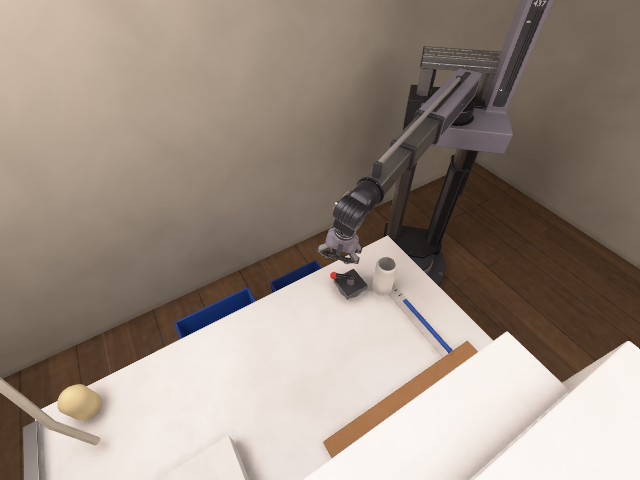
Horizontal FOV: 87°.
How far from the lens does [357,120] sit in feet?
6.291

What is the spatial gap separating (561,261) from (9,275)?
3036 millimetres

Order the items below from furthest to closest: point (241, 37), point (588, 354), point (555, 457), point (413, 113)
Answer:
point (588, 354) → point (413, 113) → point (241, 37) → point (555, 457)

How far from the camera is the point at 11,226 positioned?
132.3 cm

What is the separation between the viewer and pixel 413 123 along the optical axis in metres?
1.068

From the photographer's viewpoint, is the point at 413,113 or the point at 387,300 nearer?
the point at 387,300

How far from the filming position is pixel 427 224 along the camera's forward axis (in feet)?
8.099

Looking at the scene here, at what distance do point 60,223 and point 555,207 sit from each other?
304.2 centimetres

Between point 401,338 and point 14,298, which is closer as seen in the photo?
point 401,338

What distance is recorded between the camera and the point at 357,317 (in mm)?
1158

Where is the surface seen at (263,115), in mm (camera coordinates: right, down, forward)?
(-266, -587, 1586)

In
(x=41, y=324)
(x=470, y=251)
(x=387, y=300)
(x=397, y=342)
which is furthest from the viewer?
(x=470, y=251)

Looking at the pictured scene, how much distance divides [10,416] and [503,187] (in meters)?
3.449

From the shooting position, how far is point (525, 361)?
0.380 m

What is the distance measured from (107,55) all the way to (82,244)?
83.6 cm

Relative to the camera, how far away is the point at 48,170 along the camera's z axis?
4.148 feet

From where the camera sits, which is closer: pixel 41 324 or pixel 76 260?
pixel 76 260

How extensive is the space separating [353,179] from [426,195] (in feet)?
2.504

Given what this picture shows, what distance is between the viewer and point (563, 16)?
6.521 ft

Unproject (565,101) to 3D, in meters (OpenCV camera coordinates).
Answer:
(1.575, -0.888, 2.158)

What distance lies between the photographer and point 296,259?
89.58 inches

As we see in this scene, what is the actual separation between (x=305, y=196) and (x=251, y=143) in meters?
0.552

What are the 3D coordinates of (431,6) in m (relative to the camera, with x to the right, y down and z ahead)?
(0.558, -1.168, 1.683)
